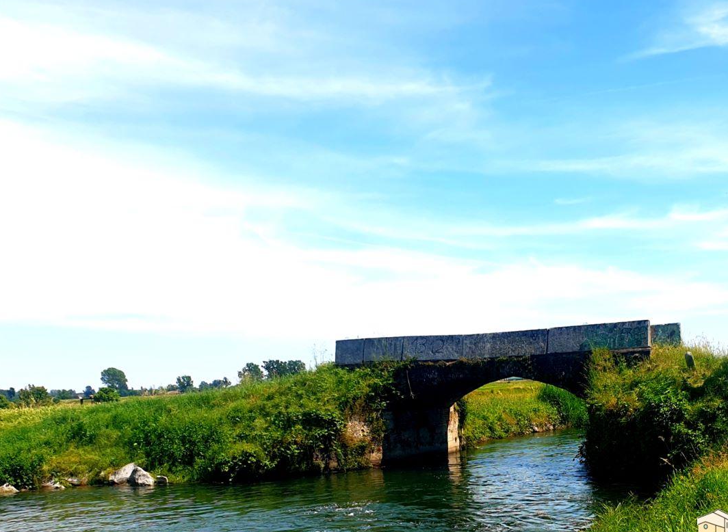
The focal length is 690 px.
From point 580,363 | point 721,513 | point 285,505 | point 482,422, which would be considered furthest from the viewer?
point 482,422

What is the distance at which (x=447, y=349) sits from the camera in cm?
3014

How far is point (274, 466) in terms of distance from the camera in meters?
27.9

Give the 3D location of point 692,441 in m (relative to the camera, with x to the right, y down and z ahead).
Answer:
(9.21, 4.94, 19.24)

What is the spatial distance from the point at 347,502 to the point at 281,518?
8.91 feet

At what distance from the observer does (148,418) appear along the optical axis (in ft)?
104

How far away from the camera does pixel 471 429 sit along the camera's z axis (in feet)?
131

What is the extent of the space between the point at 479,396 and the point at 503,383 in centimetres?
1421

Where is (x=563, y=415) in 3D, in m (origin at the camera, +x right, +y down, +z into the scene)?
(13.66, 10.25, 47.03)

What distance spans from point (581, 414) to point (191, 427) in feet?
91.3

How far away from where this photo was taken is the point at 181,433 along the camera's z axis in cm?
2965

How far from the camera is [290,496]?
76.4 ft

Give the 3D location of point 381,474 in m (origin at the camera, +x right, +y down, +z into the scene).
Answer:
(0.71, 8.48, 28.06)

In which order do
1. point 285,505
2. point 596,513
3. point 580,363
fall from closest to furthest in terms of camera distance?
point 596,513, point 285,505, point 580,363

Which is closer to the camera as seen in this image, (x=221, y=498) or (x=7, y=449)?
(x=221, y=498)

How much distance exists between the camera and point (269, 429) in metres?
29.1

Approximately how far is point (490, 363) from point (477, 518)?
10.9m

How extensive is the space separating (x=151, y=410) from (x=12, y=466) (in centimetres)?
636

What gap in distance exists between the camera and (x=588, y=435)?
24.2m

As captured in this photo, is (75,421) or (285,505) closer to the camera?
(285,505)

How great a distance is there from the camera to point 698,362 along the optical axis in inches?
892

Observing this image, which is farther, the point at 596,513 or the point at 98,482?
the point at 98,482

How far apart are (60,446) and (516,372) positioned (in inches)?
802
